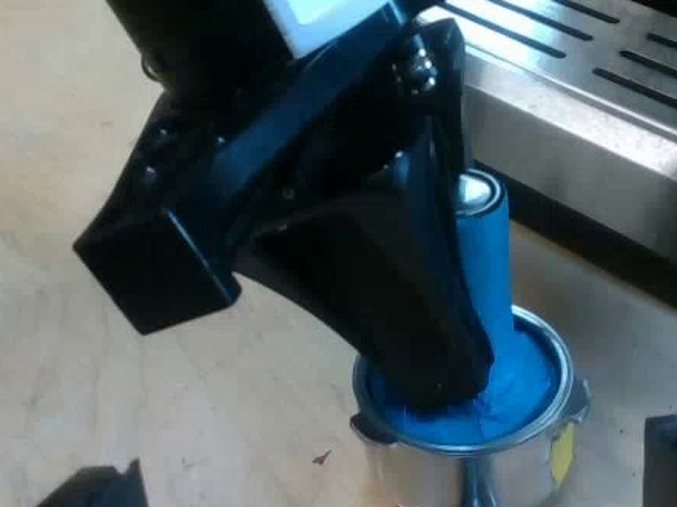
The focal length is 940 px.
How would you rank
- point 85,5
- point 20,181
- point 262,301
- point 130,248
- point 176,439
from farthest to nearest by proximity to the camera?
point 85,5 → point 20,181 → point 262,301 → point 176,439 → point 130,248

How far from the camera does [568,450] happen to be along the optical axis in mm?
249

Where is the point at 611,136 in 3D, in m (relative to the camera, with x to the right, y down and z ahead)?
(0.087, -0.037, 0.301)

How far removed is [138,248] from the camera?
0.500 feet

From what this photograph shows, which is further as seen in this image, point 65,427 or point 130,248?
point 65,427

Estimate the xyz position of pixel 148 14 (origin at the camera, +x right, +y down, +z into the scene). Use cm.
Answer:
(-3.5, -4.4, 17.9)

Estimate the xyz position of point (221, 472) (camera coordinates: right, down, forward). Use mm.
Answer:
(-35, 66, 281)

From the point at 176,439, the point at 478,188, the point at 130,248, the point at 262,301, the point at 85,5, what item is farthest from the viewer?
the point at 85,5

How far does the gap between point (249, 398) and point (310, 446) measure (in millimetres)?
29

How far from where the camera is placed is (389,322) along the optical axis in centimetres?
20.5

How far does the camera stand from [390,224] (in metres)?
0.18

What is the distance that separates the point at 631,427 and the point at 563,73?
4.83 inches

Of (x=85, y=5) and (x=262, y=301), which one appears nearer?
(x=262, y=301)

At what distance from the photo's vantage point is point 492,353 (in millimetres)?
227

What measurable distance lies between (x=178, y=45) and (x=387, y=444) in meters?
0.11

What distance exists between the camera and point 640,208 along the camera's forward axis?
296mm

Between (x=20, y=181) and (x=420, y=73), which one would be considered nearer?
(x=420, y=73)

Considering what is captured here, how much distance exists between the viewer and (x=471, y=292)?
222 mm

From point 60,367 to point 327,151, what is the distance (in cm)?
17.3

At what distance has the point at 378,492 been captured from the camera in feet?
0.89

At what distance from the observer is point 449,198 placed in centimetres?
21.0

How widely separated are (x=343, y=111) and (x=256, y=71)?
0.02m

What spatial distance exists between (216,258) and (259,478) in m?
0.14
